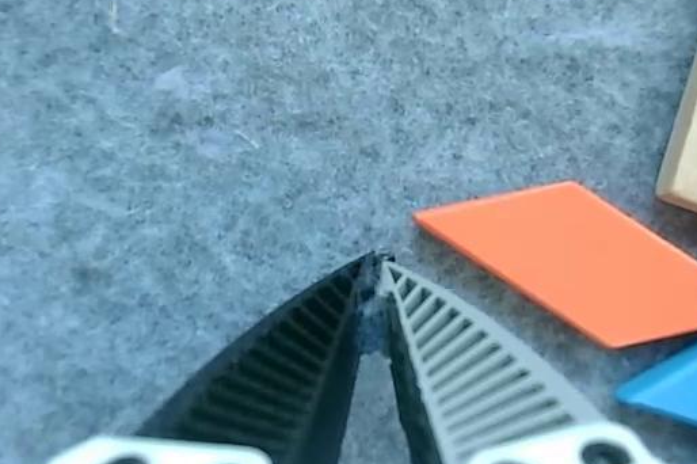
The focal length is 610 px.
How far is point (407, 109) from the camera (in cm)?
13.5
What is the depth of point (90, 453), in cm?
7.0
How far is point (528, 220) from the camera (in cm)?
12.4
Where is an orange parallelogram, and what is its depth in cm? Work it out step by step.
Location: (570, 250)
Edge pixels: (558, 315), (623, 213)
Size in the image = √((623 - 558)² + (315 - 213)²) = 121 px
Actual size ≈ 2.4 cm
Distance from the camera = focal length × actual size / size in the image = 610 × 2.4 / 121 = 12.1 cm
